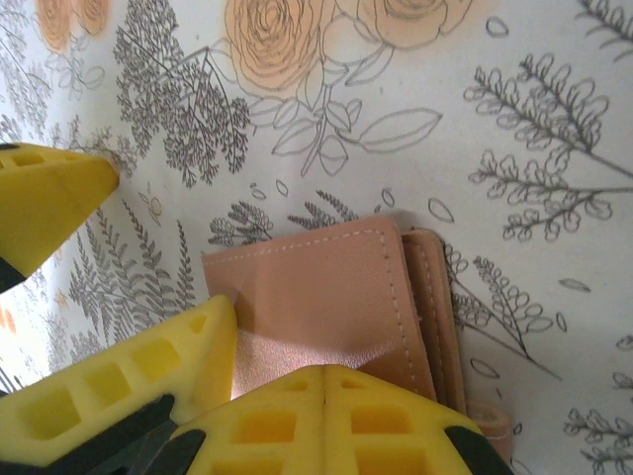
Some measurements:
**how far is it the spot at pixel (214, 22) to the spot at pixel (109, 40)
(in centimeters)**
Approx. 6.8 centimetres

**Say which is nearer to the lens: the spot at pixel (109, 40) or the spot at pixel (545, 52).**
The spot at pixel (545, 52)

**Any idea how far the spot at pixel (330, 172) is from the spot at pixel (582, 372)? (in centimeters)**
Approx. 7.1 centimetres

